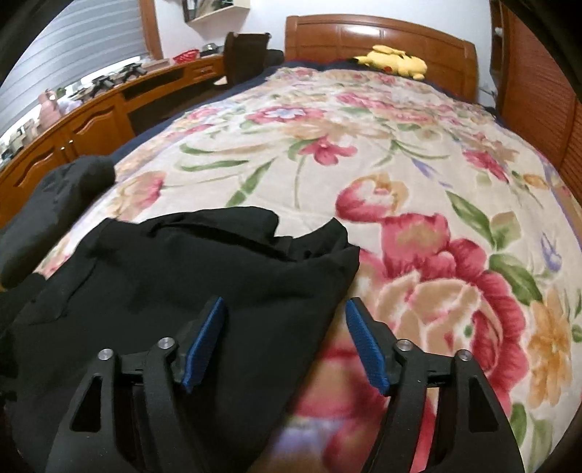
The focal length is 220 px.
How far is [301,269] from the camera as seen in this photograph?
0.513 ft

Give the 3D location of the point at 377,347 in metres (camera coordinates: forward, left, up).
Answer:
(0.074, -0.035, -0.040)

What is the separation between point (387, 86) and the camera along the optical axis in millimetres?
897

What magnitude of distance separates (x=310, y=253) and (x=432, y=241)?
0.482 feet

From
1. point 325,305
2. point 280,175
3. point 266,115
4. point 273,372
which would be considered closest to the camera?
point 273,372

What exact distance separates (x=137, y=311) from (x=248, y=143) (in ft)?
1.17

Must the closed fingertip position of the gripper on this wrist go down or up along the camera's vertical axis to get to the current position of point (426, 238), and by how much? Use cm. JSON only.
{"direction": "up", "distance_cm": 4.0}

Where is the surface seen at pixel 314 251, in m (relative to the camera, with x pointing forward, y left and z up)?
(0.193, -0.025, -0.009)

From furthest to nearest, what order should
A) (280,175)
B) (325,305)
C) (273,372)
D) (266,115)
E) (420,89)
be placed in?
(420,89) > (266,115) > (280,175) > (325,305) > (273,372)

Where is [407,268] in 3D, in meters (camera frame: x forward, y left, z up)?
(0.196, -0.121, -0.026)

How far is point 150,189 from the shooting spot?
12.75 inches

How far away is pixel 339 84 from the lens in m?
0.85

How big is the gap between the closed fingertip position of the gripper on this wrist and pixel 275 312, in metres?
0.02

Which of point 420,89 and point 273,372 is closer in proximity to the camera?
point 273,372

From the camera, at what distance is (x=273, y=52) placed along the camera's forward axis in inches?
49.17

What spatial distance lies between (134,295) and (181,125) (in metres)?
0.60

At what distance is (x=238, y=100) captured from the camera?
70.7 cm

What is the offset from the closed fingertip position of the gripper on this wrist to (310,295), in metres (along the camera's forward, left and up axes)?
(0.021, -0.017, 0.000)

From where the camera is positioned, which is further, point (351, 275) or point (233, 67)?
point (233, 67)

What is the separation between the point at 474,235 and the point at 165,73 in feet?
5.23

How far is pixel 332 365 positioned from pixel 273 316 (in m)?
0.06

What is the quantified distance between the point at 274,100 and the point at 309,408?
0.79m

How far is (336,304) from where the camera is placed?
15.6cm

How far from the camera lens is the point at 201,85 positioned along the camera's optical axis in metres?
1.24

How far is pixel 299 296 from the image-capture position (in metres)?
0.15

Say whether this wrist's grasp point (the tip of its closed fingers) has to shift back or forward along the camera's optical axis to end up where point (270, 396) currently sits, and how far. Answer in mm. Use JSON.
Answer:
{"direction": "back", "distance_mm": 23}

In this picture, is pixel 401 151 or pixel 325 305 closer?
pixel 325 305
